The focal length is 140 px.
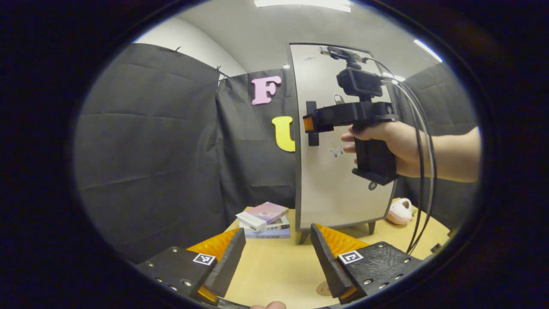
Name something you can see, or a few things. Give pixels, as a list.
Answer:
- wooden worktop (274, 266)

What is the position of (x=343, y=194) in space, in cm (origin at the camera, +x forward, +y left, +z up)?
(38.1, -22.2, -13.6)

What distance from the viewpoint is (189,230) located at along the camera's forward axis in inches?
26.22

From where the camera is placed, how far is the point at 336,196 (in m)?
0.386

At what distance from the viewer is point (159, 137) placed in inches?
23.09

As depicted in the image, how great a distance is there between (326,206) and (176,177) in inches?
32.29

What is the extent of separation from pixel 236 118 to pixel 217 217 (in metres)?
0.913

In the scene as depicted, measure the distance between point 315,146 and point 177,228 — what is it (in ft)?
3.076

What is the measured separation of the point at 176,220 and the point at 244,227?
0.481 meters

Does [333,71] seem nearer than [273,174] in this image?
Yes

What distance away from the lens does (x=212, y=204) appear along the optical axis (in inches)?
35.71

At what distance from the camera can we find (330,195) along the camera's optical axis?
0.390 metres

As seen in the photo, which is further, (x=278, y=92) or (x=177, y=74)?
(x=278, y=92)

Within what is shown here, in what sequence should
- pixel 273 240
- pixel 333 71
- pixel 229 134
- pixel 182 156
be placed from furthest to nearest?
pixel 229 134
pixel 182 156
pixel 273 240
pixel 333 71

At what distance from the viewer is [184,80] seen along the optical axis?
2.297 feet

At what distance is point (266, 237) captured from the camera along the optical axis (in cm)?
51.8

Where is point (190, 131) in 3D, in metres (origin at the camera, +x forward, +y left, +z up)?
(0.806, 0.571, 0.190)

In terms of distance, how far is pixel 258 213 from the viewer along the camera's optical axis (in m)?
0.628
